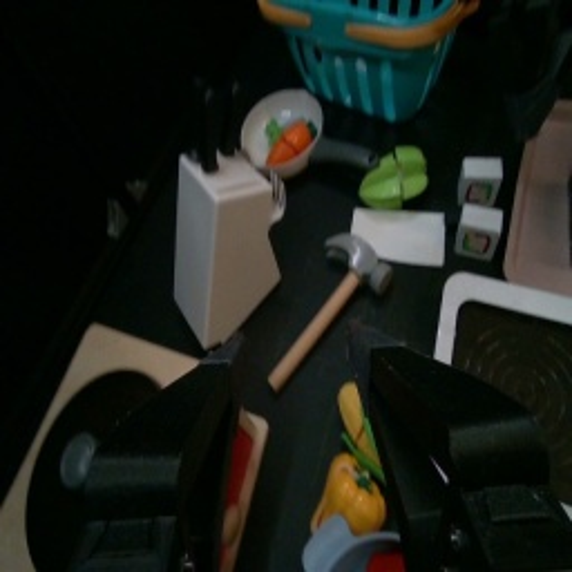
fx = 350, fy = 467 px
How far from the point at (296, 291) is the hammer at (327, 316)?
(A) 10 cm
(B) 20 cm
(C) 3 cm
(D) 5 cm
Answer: D
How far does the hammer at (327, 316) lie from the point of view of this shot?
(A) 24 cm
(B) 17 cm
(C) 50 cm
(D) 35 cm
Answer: D
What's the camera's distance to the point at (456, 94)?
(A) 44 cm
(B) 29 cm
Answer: A
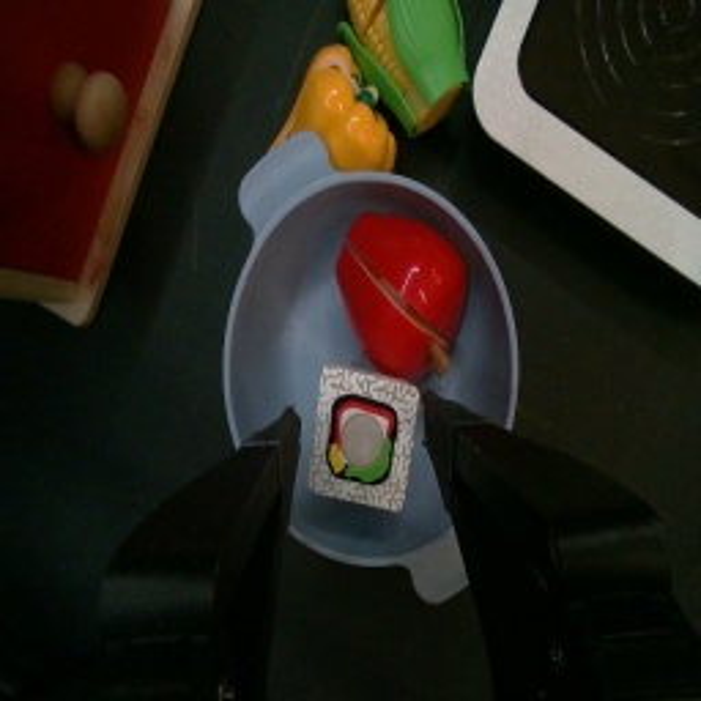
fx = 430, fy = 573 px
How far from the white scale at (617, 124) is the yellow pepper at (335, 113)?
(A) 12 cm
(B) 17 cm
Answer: A
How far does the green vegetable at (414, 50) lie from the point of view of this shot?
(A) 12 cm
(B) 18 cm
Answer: B
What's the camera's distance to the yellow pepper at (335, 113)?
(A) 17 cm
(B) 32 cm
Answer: A
